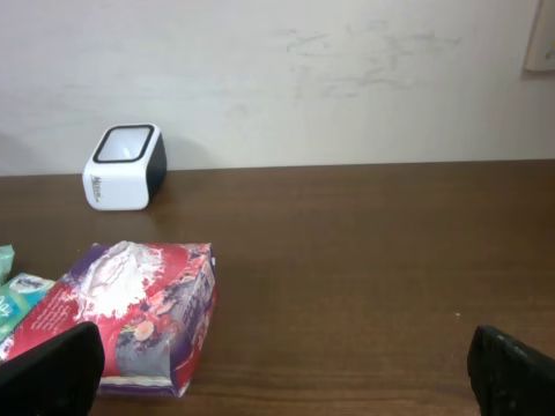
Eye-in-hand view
### Estimate how far from the lens the point at x=412, y=205 is.
about 49.5 cm

### Estimate how far from the lens the point at x=5, y=165 is.
about 66.9 cm

### Estimate how far from the lens the point at x=522, y=355 is.
about 7.5 cm

### Estimate how far from the lens the point at x=155, y=16 is.
about 53.4 cm

### Estimate how far from the lens the point at x=548, y=266 is.
about 37.1 cm

### Estimate how far from the lens the point at x=327, y=94 is.
about 57.2 cm

### How far into the scene is the point at x=4, y=244, counting from the camera?
about 47.1 cm

